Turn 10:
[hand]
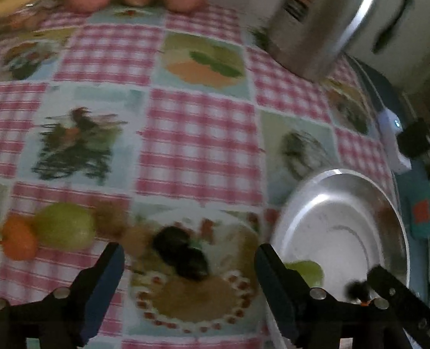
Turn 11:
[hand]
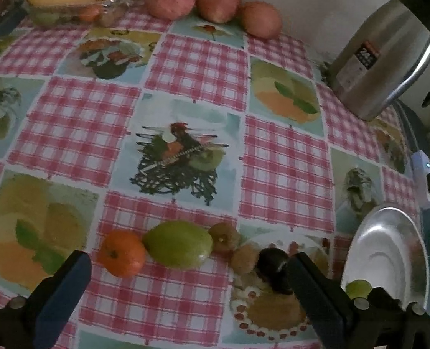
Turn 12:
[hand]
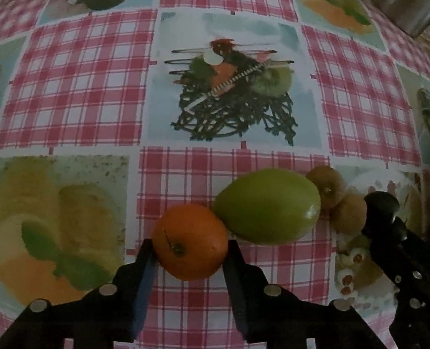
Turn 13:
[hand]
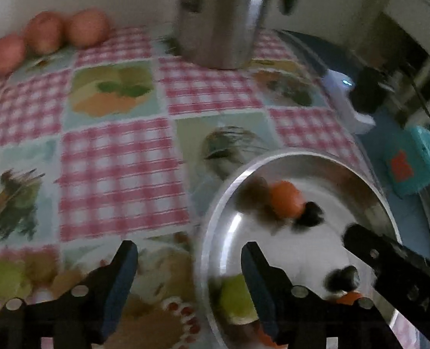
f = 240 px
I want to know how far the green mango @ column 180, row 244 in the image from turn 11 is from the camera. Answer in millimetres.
164 mm
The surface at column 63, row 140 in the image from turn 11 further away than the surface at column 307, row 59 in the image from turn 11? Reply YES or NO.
NO
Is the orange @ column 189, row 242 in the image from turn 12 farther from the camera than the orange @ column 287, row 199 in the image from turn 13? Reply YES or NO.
NO
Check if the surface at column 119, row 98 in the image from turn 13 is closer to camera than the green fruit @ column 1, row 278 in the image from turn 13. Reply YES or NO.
NO
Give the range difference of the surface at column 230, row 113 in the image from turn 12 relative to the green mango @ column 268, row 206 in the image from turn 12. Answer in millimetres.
41 mm
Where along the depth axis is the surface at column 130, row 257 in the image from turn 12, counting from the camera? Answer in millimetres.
119 mm
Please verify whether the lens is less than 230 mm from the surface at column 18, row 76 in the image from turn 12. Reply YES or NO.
YES
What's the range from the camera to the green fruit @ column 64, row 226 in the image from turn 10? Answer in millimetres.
137 mm
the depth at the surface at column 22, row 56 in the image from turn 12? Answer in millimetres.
134 mm
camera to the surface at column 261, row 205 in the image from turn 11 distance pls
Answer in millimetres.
229 mm
